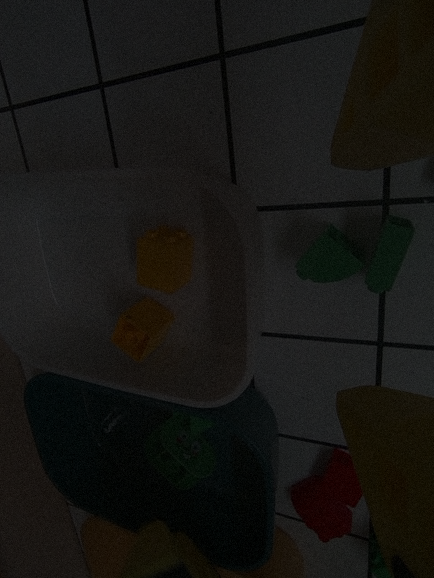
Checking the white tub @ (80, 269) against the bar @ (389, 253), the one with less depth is the bar.
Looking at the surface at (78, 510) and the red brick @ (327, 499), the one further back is the surface at (78, 510).
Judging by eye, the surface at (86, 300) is 13.8 inches from the camera.
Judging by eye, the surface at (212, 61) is 9.2 inches from the camera.
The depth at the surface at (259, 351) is 11.7 inches.
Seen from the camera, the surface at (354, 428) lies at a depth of 3.1 inches.
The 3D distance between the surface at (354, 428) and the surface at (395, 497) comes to 0.6 inches.
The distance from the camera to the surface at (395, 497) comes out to 2.8 inches.
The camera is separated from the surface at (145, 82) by 10.1 inches.
